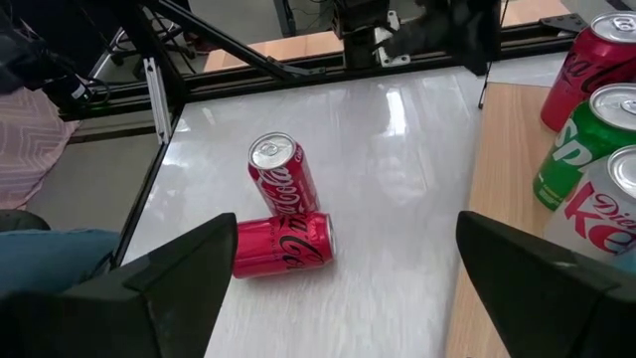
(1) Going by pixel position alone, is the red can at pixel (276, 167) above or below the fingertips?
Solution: In the image, the red can at pixel (276, 167) is above the fingertips.
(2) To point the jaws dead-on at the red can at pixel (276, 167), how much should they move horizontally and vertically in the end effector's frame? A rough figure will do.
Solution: The alignment correction needed for the red can at pixel (276, 167) in gripper coordinates is 2 inches left and 2 inches down.
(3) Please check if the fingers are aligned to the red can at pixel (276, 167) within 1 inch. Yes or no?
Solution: No.
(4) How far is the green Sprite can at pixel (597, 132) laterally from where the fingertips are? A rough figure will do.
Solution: 8 inches right to line up with the green Sprite can at pixel (597, 132).
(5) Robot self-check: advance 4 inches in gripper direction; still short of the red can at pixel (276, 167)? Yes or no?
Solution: Yes.
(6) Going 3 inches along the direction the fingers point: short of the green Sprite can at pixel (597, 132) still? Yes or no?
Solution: Yes.
